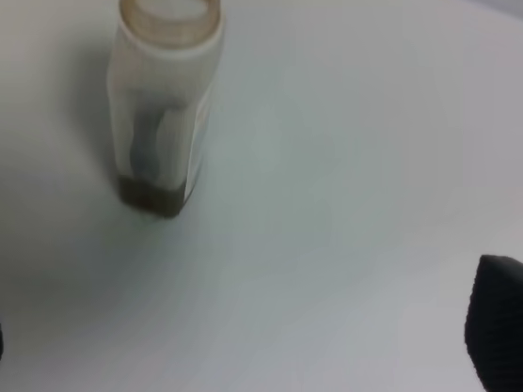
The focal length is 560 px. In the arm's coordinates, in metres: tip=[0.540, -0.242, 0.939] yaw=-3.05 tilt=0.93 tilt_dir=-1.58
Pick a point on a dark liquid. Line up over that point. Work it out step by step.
Dark liquid: at (139, 195)
Where the gripper would land: below the image
Error right in the image ≈ -0.029 m
Error up in the image ≈ 0.116 m
Image right, in the arm's axes = (cos(yaw), sin(yaw)) = (cos(-3.05), sin(-3.05)) = (-0.996, -0.091)
Image up, in the arm's axes = (-sin(yaw), cos(yaw)) = (0.091, -0.996)
Move = error right · image right + error up · image up = -0.029 · (-0.996, -0.091) + 0.116 · (0.091, -0.996) = (0.039, -0.113) m
Goal = tip + move = (0.540, -0.242) + (0.039, -0.113) = (0.579, -0.355) m
Distance to move = √(0.039² + (-0.113)²) = 0.120 m
Lined up already (within 0.02 m)? 0.120 ≥ 0.02, so no
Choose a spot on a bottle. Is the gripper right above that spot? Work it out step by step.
Bottle: at (166, 52)
Where the gripper would land: below the image
Error right in the image ≈ -0.018 m
Error up in the image ≈ 0.109 m
Image right, in the arm's axes = (cos(yaw), sin(yaw)) = (cos(-3.05), sin(-3.05)) = (-0.996, -0.091)
Image up, in the arm's axes = (-sin(yaw), cos(yaw)) = (0.091, -0.996)
Move = error right · image right + error up · image up = -0.018 · (-0.996, -0.091) + 0.109 · (0.091, -0.996) = (0.028, -0.107) m
Goal = tip + move = (0.540, -0.242) + (0.028, -0.107) = (0.568, -0.349) m
Distance to move = √(0.028² + (-0.107)²) = 0.111 m
Lined up (within 0.02 m)? 0.111 ≥ 0.02, so no
